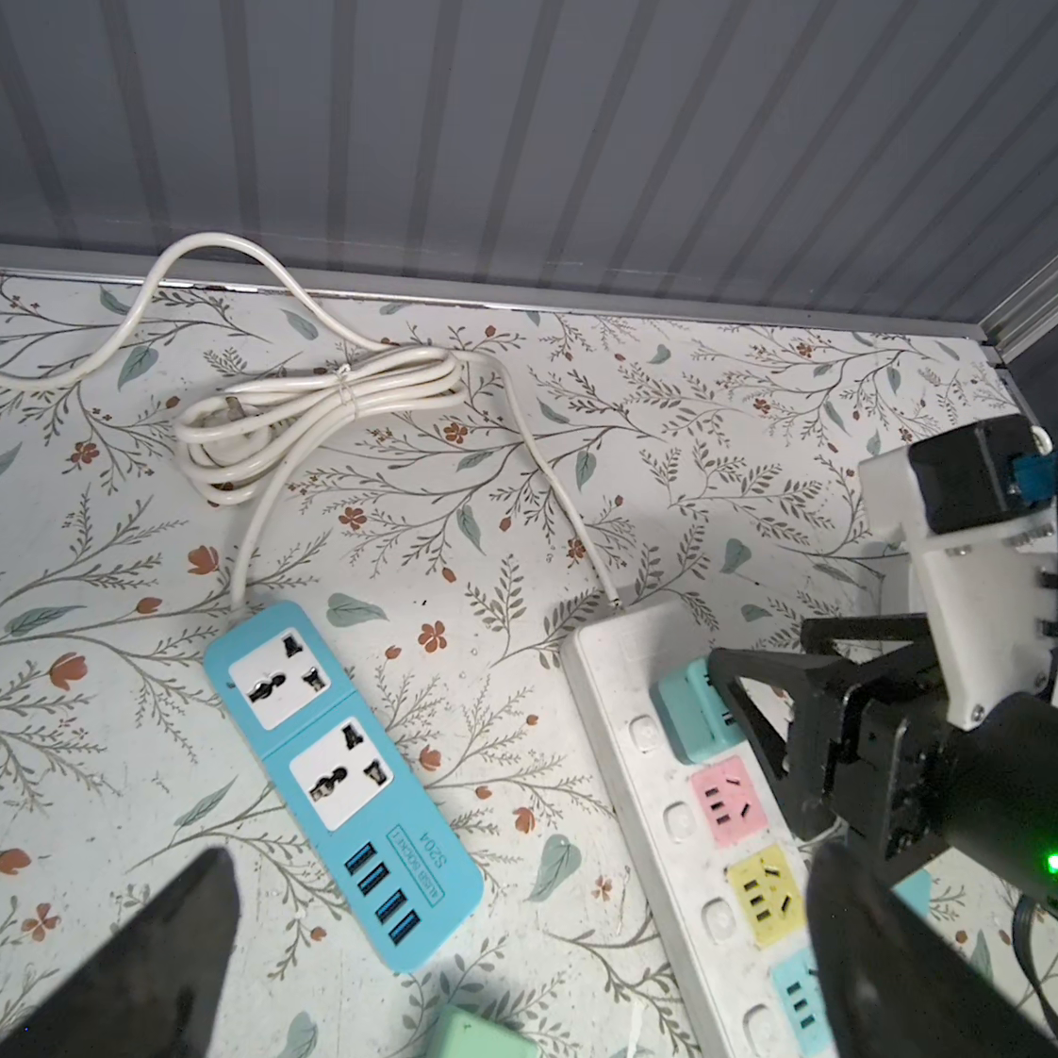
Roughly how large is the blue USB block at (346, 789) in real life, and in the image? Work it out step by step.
Real span ≈ 15.8 cm
Edge pixels: (236, 626), (447, 938)
Span in the image = √((447 − 236)² + (938 − 626)²) = 377 px
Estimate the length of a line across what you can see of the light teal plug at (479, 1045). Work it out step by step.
Real span ≈ 4.2 cm
Edge pixels: (430, 1045), (534, 1045)
Span in the image = 534 − 430 = 104 px
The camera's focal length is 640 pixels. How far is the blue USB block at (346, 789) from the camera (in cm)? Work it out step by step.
Distance = focal length × real span / span in the image = 640 × 15.8 / 377 = 26.8 cm
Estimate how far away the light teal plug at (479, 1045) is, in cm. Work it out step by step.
Distance = focal length × real span / span in the image = 640 × 4.2 / 104 = 25.8 cm
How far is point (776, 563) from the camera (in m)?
0.45
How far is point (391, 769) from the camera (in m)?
0.29
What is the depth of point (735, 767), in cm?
33.5
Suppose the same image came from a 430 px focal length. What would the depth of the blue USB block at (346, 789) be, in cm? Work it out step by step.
Distance = focal length × real span / span in the image = 430 × 15.8 / 377 = 18.0 cm
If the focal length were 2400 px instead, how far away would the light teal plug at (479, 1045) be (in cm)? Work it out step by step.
Distance = focal length × real span / span in the image = 2400 × 4.2 / 104 = 96.9 cm
